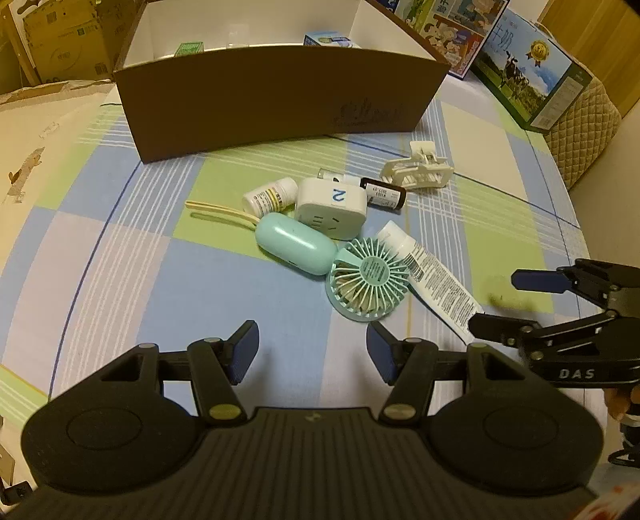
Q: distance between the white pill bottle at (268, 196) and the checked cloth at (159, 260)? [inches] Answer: 4.3 inches
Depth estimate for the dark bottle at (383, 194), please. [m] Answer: 0.283 meters
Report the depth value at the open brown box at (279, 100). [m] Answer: 0.258 meters
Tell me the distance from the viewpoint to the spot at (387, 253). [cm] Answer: 24.2 centimeters
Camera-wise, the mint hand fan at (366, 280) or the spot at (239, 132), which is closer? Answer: The mint hand fan at (366, 280)
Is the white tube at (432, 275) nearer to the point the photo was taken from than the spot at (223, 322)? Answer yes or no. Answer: No
